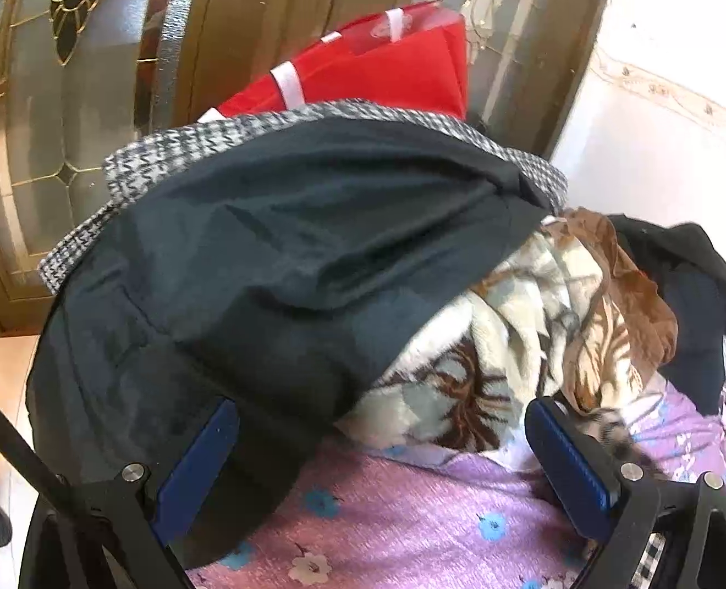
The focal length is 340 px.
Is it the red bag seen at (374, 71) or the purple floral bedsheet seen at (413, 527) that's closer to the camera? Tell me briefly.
The purple floral bedsheet.

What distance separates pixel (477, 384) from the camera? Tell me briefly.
Somewhere near 19.8 centimetres.

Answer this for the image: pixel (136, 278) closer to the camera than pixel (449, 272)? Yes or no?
Yes

